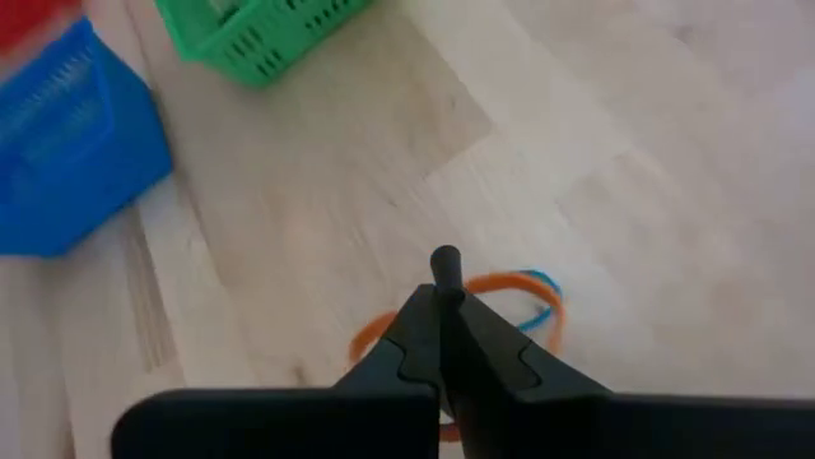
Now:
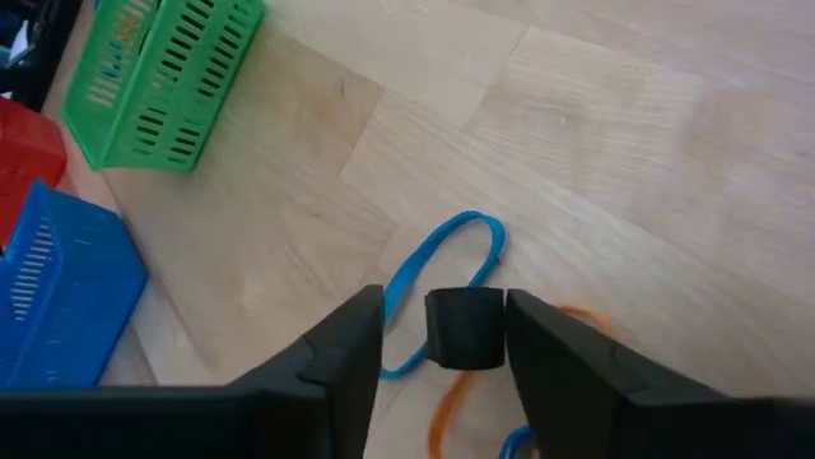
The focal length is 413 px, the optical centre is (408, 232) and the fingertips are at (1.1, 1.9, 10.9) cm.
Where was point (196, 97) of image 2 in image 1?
[301, 28]
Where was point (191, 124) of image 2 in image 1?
[282, 49]
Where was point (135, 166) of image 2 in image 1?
[220, 69]
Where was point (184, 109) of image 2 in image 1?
[286, 34]
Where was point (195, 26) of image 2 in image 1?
out of view
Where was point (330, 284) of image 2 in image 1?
[384, 268]
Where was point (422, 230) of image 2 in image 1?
[489, 262]
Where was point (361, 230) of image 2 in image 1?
[432, 236]
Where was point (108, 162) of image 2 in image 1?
[202, 59]
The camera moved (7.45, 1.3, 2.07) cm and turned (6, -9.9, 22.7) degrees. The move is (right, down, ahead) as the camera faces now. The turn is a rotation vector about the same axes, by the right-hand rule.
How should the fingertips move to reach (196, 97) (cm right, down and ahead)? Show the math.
Same point in image 1: (301, 28)
Lens distortion: small
Without the rotation = (301, 28) rotated by (-6, 9.9, -22.7) degrees = (319, 124)
Disparity in x = 319 - 196 = 123 px
Pixels from centre = 319 - 408 = -89 px
Depth = (focal length · move right - pixels from centre · move ahead) / disparity = (413 · 7.45 - (-89) · 2.07) / 123 = (3076.85 - (-184.23)) / 123 = 3261.08 / 123 = 26.5 cm
Right of the camera = (x - centre x) · depth / focal length = (196 - 408) · 26.5 / 413 = -13.6 cm
Down from the camera = (y - centre y) · depth / focal length = (97 - 232) · 26.5 / 413 = -8.7 cm
From the fingertips = (right, down, depth) - fingertips = (-13.6, -8.7, 26.5) - (1.1, 1.9, 10.9) = (-14.7, -10.6, 15.6) cm
Between the fingers? no
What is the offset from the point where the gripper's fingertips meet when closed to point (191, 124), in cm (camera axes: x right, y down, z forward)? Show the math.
Same point in image 1: (282, 49)
Lens distortion: small
Without the rotation = (282, 49) rotated by (-6, 9.9, -22.7) degrees = (311, 149)
Disparity in x = 311 - 191 = 120 px
Pixels from centre = 311 - 408 = -97 px
Depth = (focal length · move right - pixels from centre · move ahead) / disparity = (413 · 7.45 - (-97) · 2.07) / 120 = (3076.85 - (-200.79)) / 120 = 3277.64 / 120 = 27.3 cm
Right of the camera ≈ -14.5 cm
Down from the camera ≈ -7.2 cm
From the fingertips = (right, down, depth) - fingertips = (-14.5, -7.2, 27.3) - (1.1, 1.9, 10.9) = (-15.6, -9.1, 16.4) cm
Between the fingers? no
